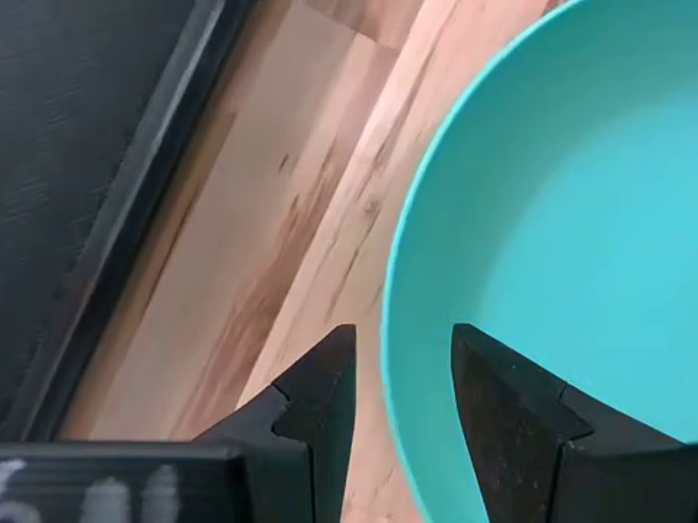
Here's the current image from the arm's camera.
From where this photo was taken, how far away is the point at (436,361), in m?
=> 0.169
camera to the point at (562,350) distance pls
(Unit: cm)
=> 18.5
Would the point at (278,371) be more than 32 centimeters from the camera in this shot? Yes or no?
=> No.
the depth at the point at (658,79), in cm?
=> 17.5
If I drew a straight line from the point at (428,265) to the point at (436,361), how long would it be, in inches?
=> 1.4
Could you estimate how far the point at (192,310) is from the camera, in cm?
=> 17.6
